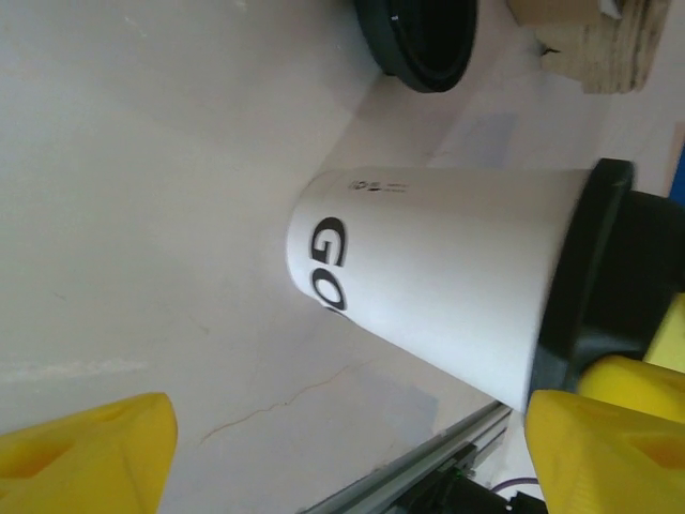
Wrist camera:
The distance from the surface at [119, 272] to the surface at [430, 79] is 146 millimeters.
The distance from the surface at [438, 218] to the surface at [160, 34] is 96 millimeters.
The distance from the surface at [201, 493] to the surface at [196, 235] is 107 millimeters.
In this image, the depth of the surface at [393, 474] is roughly 335 millimeters.
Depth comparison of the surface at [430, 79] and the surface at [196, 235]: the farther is the surface at [430, 79].
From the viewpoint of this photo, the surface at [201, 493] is 169 millimeters away.
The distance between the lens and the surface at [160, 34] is 115 millimeters.
